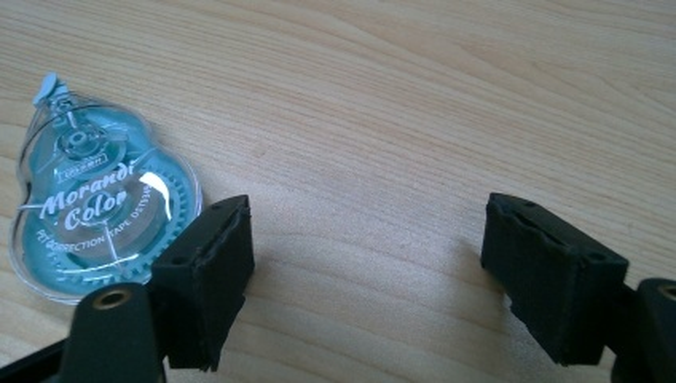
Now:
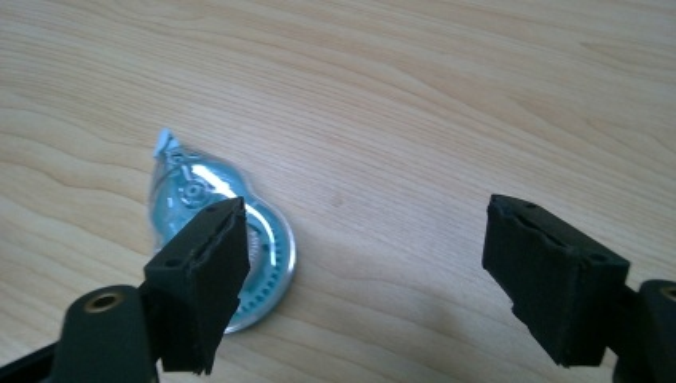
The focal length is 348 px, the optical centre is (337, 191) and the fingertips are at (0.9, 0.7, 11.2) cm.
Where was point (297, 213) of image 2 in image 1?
[210, 165]
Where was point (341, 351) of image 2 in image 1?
[256, 316]
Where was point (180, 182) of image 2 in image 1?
[64, 130]
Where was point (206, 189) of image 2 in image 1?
[95, 137]
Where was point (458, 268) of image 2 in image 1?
[394, 217]
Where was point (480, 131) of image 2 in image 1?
[422, 76]
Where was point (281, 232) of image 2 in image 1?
[187, 184]
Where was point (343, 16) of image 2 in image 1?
out of view
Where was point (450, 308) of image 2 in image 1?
[385, 261]
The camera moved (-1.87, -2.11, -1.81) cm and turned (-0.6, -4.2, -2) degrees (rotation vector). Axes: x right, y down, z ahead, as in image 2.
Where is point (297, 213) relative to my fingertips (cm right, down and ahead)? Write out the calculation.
In image 1: (210, 165)
Lens distortion: small
Corrected for the turn = (210, 165) rotated by (0.6, 4.2, 2) degrees = (239, 158)
Parallax in x = 239 - 297 = -58 px
Pixels from centre = 239 - 337 = -98 px
Depth = (focal length × move right - pixels from centre × move ahead) / parallax = (348 × (-1.87) - (-98) × (-1.81)) / (-58) = (-650.76 - 177.38) / (-58) = -828.14 / (-58) = 14.3 cm
Right of the camera = (x - centre x) × depth / focal length = (297 - 337) × 14.3 / 348 = -1.6 cm
Down from the camera = (y - centre y) × depth / focal length = (213 - 191) × 14.3 / 348 = 0.9 cm
From the fingertips = (right, down, depth) - fingertips = (-1.6, 0.9, 14.3) - (0.9, 0.7, 11.2) = (-2.5, 0.2, 3.1) cm
If I closed now, would that point be between the fingertips? no
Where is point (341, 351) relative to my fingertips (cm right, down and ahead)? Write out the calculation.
In image 1: (256, 316)
Lens distortion: small
Corrected for the turn = (256, 316) rotated by (0.6, 4.2, 2) degrees = (279, 308)
Parallax in x = 279 - 341 = -62 px
Pixels from centre = 279 - 337 = -58 px
Depth = (focal length × move right - pixels from centre × move ahead) / parallax = (348 × (-1.87) - (-58) × (-1.81)) / (-62) = (-650.76 - 104.98) / (-62) = -755.74 / (-62) = 12.2 cm
Right of the camera = (x - centre x) × depth / focal length = (341 - 337) × 12.2 / 348 = 0.1 cm
Down from the camera = (y - centre y) × depth / focal length = (351 - 191) × 12.2 / 348 = 5.6 cm
From the fingertips = (right, down, depth) - fingertips = (0.1, 5.6, 12.2) - (0.9, 0.7, 11.2) = (-0.8, 4.9, 1.0) cm
If I closed now, would that point be between the fingertips? no
